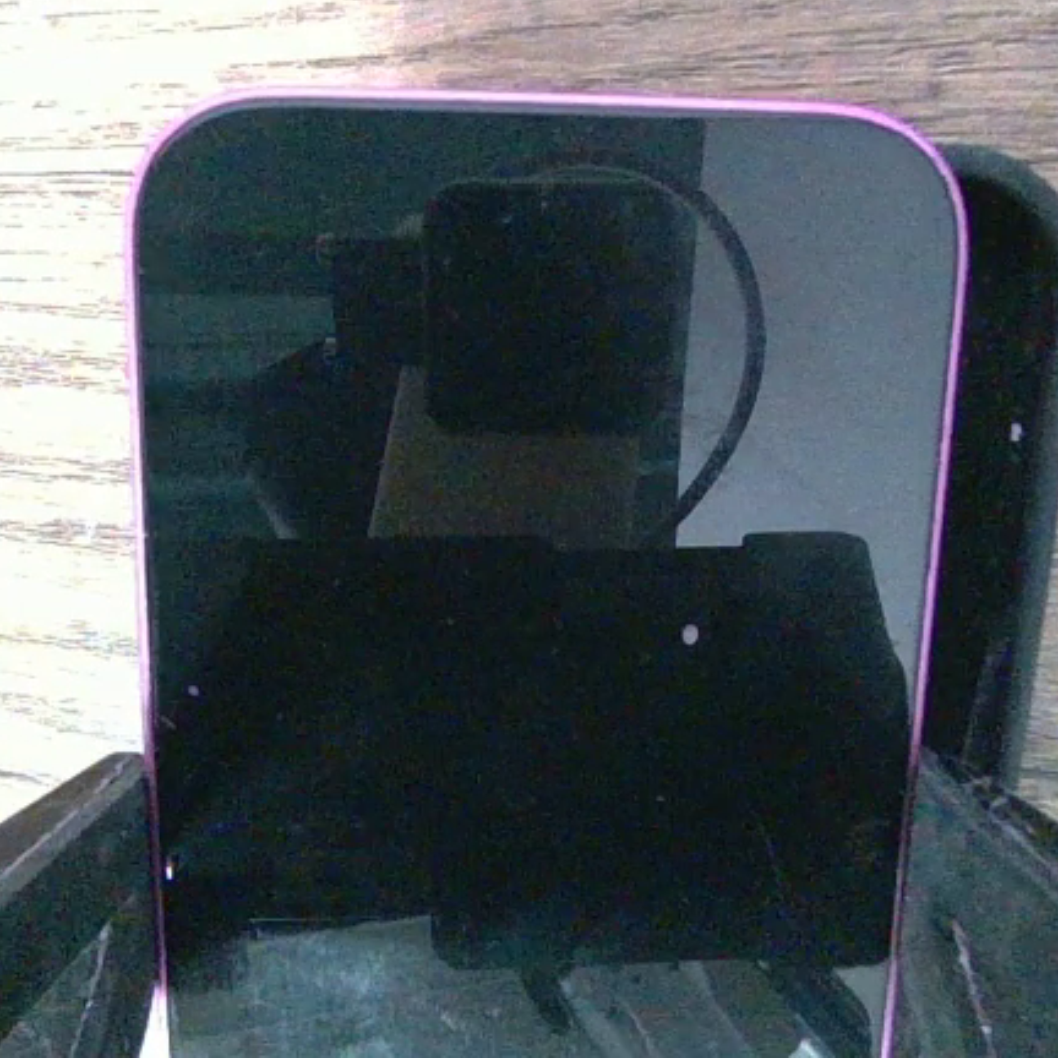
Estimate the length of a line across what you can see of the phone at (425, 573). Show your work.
Physical size ≈ 7.0 cm
Opposite edges: (140, 573), (934, 573)
Size in the image = 934 − 140 = 794 px
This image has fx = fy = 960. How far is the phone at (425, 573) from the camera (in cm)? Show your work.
Distance = focal length × physical size ÷ size in the image = 960 × 7.0 ÷ 794 = 8.5 cm
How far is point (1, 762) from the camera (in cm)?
14.0
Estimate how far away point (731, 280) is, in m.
0.080
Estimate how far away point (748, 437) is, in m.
0.081
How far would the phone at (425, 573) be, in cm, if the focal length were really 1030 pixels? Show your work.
Distance = focal length × physical size ÷ size in the image = 1030 × 7.0 ÷ 794 = 9.1 cm
